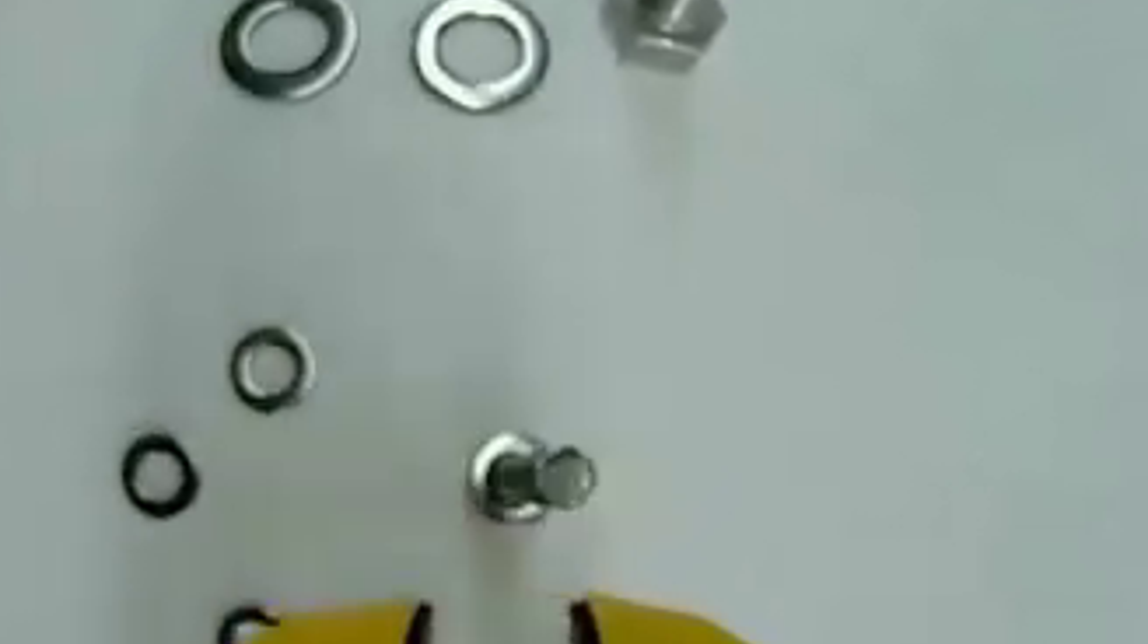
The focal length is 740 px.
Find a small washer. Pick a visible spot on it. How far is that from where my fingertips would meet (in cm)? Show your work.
Where the fingertips would meet: at (497, 616), depth ≈ 12.5 cm
Small washer: at (467, 8), depth ≈ 18.7 cm
Forward = object depth − fingertip depth = 18.7 − 12.5 = 6.2 cm
Right of the fingertips ≈ -0.6 cm
Down from the fingertips ≈ -13.3 cm
Total distance = √(forward² + right² + down²) = √(6.2² + (-0.6)² + (-13.3)²) = 14.7 cm
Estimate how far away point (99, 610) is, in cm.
14.0
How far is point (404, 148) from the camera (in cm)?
17.6
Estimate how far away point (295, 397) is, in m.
0.16
